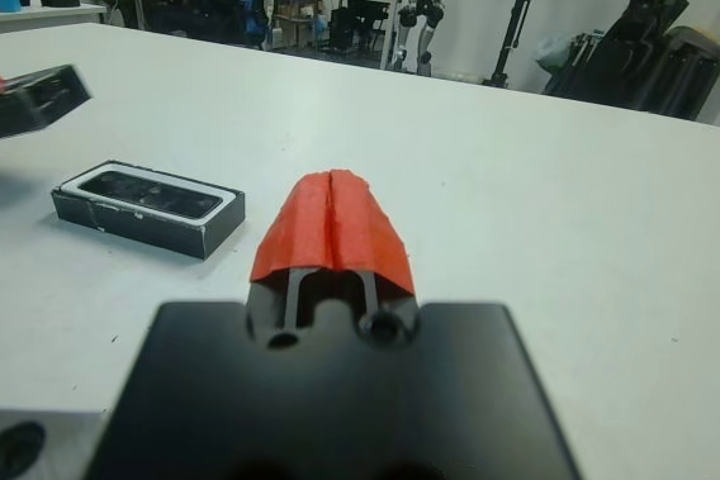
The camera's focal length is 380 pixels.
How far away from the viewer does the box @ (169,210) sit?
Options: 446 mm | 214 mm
214 mm
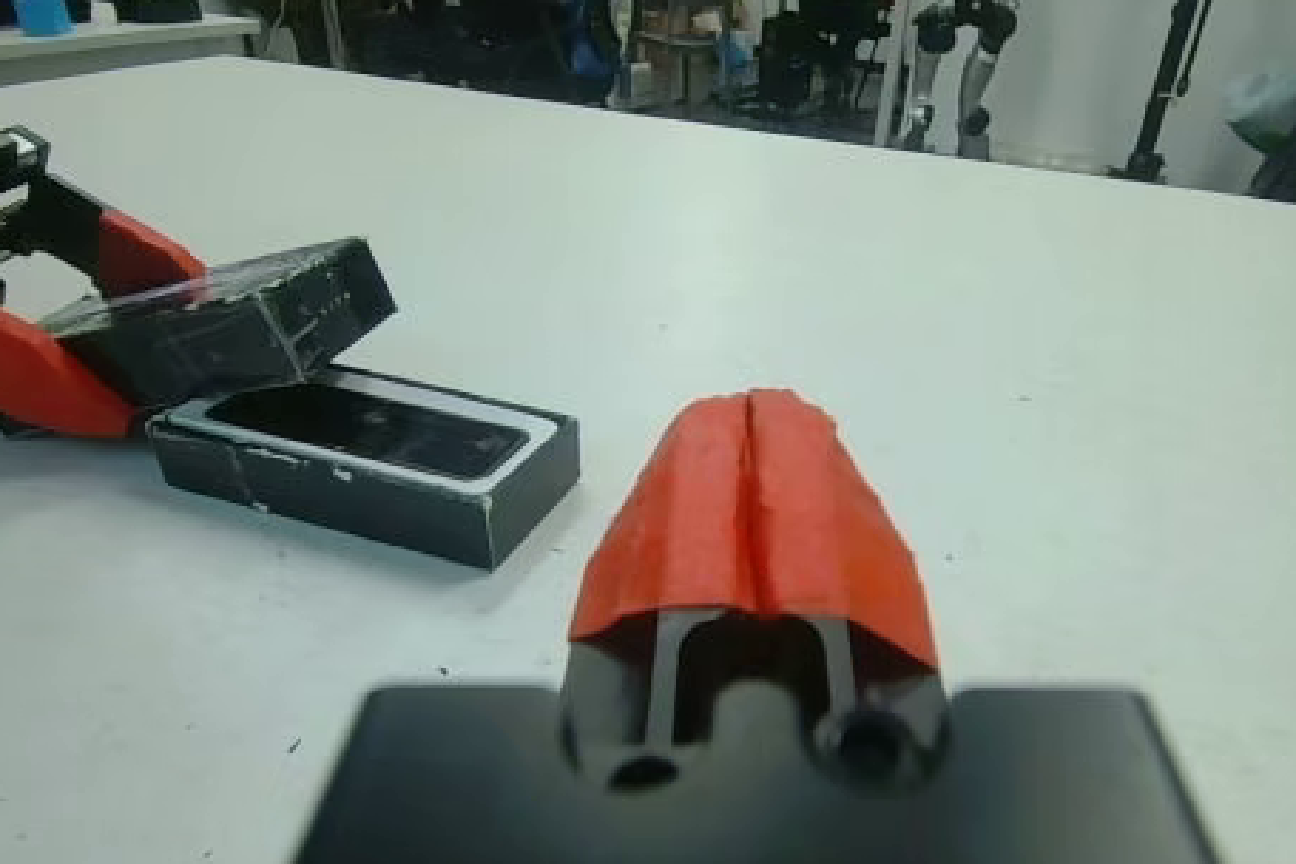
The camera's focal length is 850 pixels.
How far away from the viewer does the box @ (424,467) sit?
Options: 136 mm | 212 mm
212 mm
